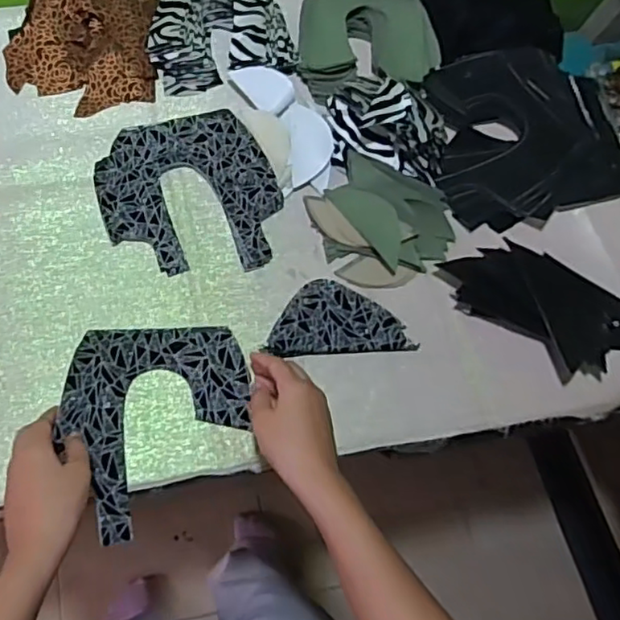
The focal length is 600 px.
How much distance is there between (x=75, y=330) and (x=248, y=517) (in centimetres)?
79.2

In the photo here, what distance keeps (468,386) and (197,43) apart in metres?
0.485

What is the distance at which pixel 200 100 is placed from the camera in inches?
27.43

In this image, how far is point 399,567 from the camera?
18.22 inches

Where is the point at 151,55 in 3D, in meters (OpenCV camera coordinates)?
(-0.193, -0.313, 0.674)

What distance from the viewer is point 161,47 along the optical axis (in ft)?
2.174

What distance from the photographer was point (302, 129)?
0.679 m

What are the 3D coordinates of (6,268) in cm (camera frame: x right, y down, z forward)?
(-31.7, -4.2, 58.2)

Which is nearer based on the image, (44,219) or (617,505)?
(44,219)

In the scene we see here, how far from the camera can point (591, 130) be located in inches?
30.03

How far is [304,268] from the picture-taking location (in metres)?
0.662

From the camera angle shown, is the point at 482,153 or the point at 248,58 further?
the point at 482,153

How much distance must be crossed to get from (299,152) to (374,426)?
0.298 metres

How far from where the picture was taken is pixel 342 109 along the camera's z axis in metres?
0.701

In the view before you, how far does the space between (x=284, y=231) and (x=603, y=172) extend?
37.5 cm

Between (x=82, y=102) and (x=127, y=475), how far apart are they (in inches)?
16.49

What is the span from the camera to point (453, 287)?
678 millimetres

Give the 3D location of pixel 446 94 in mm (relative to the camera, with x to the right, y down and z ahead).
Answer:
(163, -269, 745)

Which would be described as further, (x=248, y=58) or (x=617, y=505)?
(x=617, y=505)

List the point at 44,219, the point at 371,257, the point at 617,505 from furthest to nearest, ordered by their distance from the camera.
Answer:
the point at 617,505 → the point at 371,257 → the point at 44,219

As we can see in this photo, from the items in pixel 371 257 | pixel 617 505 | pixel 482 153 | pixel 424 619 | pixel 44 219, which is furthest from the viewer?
pixel 617 505

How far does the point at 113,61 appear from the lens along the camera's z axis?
2.173 feet

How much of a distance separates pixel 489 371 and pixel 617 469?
24.28 inches
